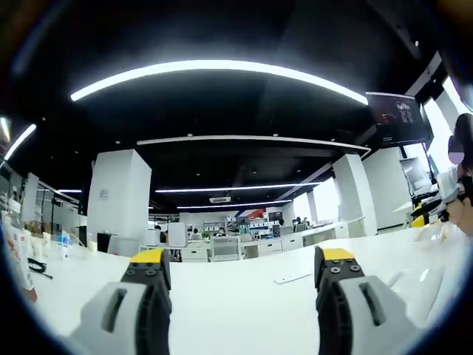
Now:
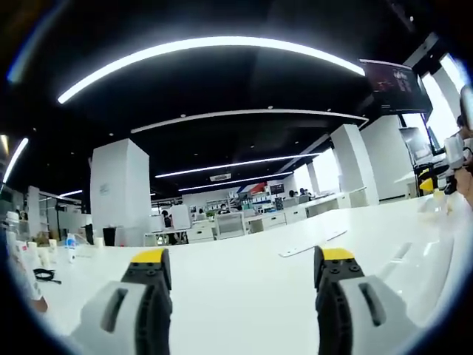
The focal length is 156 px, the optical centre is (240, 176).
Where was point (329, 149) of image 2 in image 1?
[331, 178]
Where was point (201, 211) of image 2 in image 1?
[196, 231]
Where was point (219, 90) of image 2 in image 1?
[227, 113]
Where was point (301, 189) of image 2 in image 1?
[298, 218]
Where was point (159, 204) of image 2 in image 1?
[156, 218]
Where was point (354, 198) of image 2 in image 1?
[352, 228]
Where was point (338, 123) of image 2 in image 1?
[341, 153]
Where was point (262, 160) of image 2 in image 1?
[263, 187]
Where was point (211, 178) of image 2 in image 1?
[210, 200]
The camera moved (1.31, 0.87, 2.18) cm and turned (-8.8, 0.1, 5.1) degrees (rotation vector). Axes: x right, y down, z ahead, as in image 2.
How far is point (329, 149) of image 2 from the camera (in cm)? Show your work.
Same point in image 1: (331, 178)
Lens distortion: too large to triangulate
Estimated depth ~ 498.0 cm
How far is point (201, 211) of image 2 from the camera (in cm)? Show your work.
Same point in image 1: (196, 231)
Lens distortion: small
Corrected for the turn = (196, 231) rotated by (8.8, -0.1, -5.1) degrees = (201, 209)
Shift in y = 209 - 211 = -2 px, too small to triangulate
Estimated depth ~ 500.6 cm
